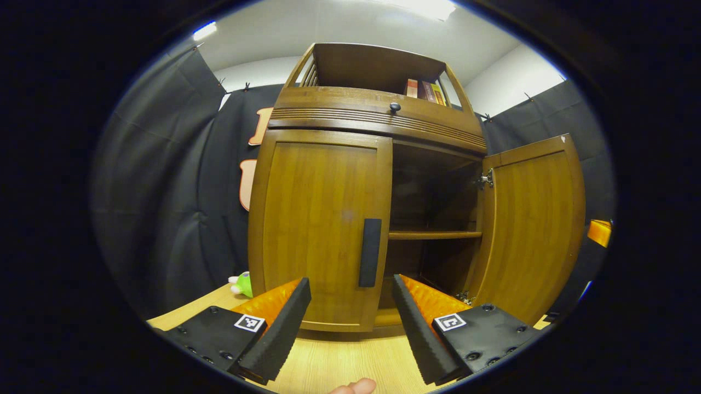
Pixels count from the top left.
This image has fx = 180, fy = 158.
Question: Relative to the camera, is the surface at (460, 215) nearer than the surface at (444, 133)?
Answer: No.

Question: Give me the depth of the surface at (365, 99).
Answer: 0.333 meters.

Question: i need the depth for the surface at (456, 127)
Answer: 0.336 meters.

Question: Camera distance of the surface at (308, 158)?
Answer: 0.307 meters.

